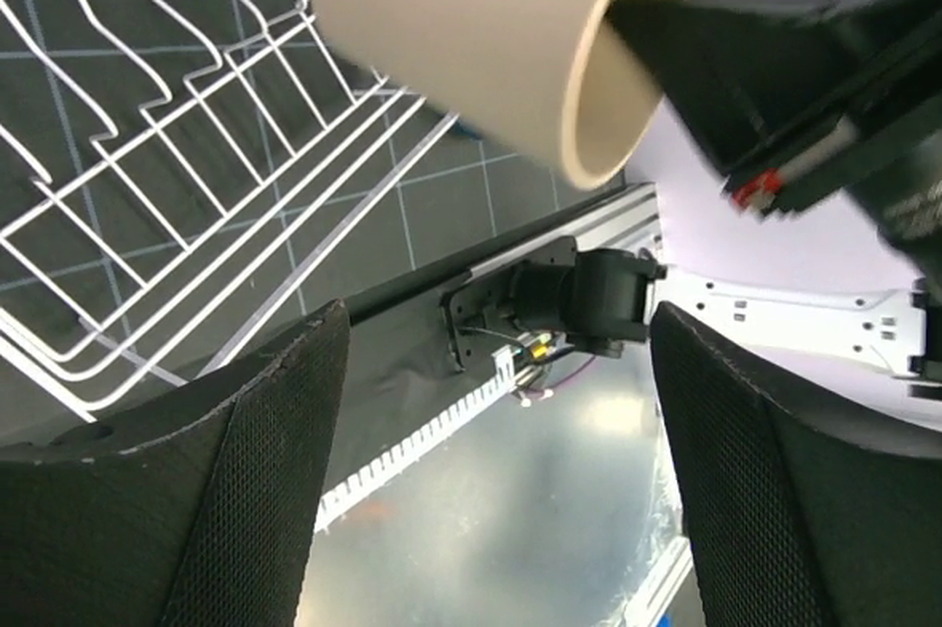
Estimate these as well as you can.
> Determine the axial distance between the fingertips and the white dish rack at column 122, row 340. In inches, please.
3.9
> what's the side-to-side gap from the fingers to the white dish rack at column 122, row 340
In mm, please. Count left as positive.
210
